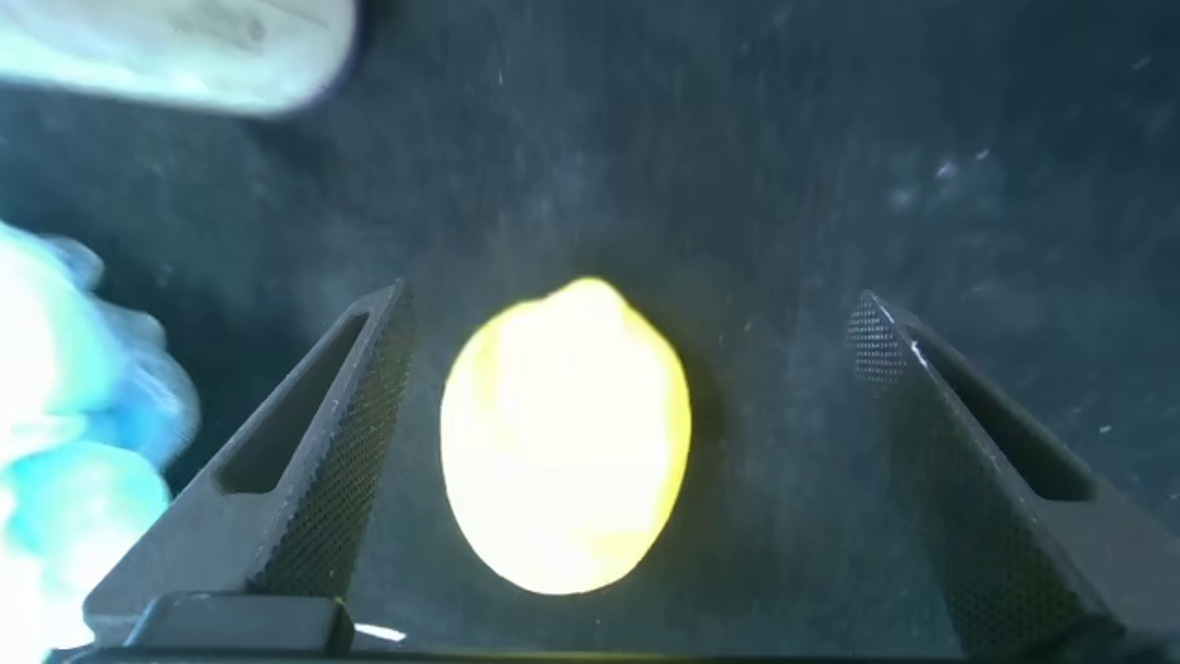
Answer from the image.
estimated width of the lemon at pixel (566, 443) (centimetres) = 6.0
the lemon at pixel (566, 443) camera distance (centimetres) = 13.9
